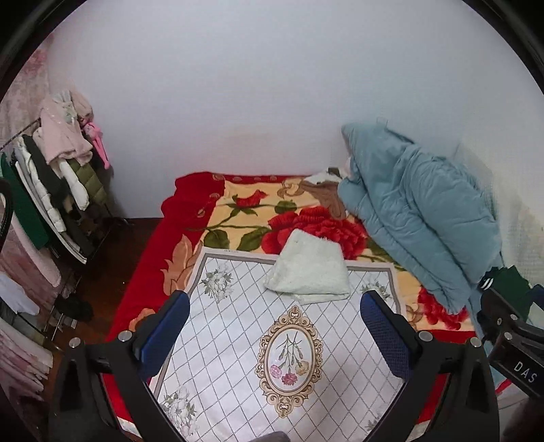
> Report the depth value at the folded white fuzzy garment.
70.3 centimetres
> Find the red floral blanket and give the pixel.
x=238, y=211
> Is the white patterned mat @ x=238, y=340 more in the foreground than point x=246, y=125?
yes
